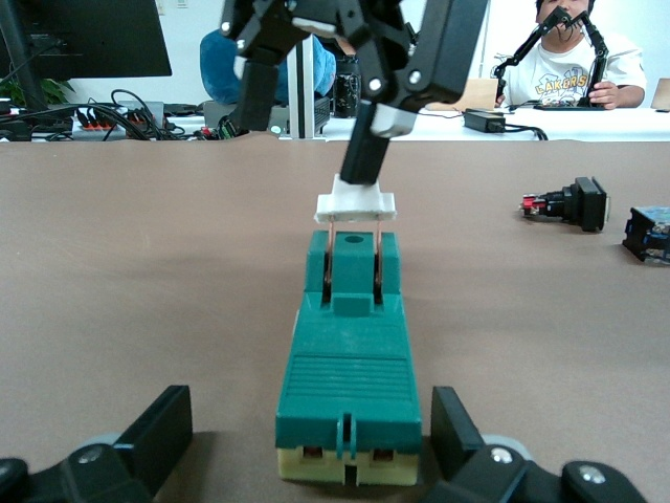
Tell me the distance between the load switch at (350, 393) and pixel (421, 33).
A. 292 mm B. 592 mm C. 144 mm
Answer:
C
How far into the scene is the load switch at (350, 393), counting from the camera?
A. 176 mm B. 126 mm
Answer:
B
Tell me the distance between pixel (371, 349) and pixel (322, 358).
Answer:
18 mm.
I want to know how far pixel (341, 236) is from the camera.
A. 193 mm B. 404 mm C. 93 mm
Answer:
A
the depth at pixel (115, 396)?
A. 163 mm B. 54 mm C. 283 mm D. 94 mm
Answer:
A
What's the camera depth reading for pixel (564, 423)?
A. 224 mm B. 102 mm C. 151 mm D. 331 mm
Answer:
C
